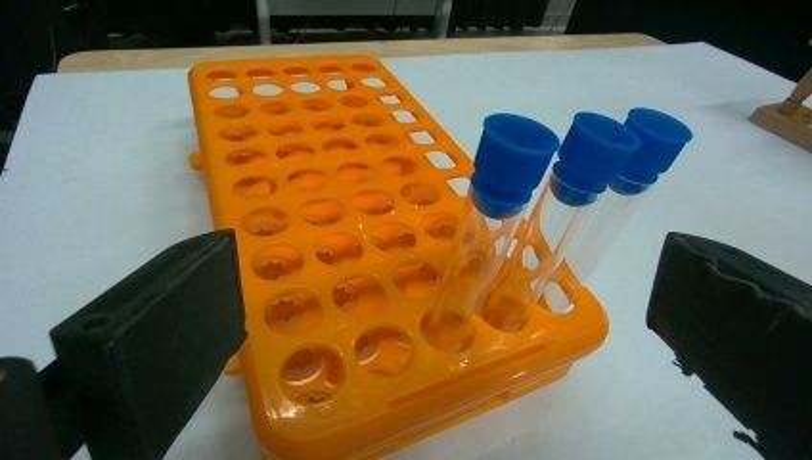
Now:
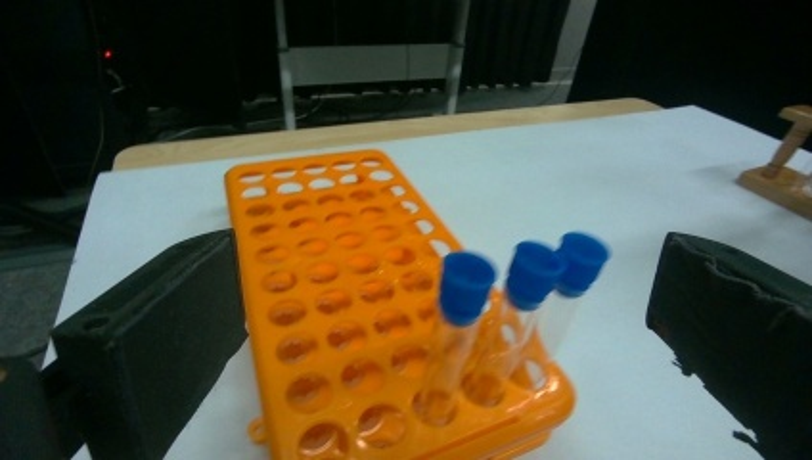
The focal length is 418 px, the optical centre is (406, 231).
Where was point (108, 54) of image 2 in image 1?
out of view
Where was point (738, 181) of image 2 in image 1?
[751, 118]
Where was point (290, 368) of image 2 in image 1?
[271, 284]
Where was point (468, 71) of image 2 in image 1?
[458, 11]
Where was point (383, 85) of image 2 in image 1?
[368, 21]
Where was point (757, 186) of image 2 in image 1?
[772, 124]
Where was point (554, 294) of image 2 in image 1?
[612, 186]
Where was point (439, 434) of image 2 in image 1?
[454, 361]
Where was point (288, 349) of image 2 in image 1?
[267, 269]
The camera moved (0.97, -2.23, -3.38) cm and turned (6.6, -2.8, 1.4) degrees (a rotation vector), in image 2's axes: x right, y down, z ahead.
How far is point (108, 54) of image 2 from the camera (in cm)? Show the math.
Match in image 1: out of view, so can't triangulate
Depth ≈ 161.5 cm
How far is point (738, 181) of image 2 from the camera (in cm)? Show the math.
Match in image 1: (751, 118)
Lens distortion: small
With the camera's turn undone = (751, 118) rotated by (-6.6, 2.8, -1.4) degrees = (775, 156)
Shift in x = 775 - 738 = 37 px
Pixels from centre = 775 - 406 = 369 px
Depth = (focal length * move right - pixels from centre * move ahead) / shift = (418 * 0.97 - 369 * (-3.38)) / 37 = (405.46 - (-1247.22)) / 37 = 1652.68 / 37 = 44.7 cm
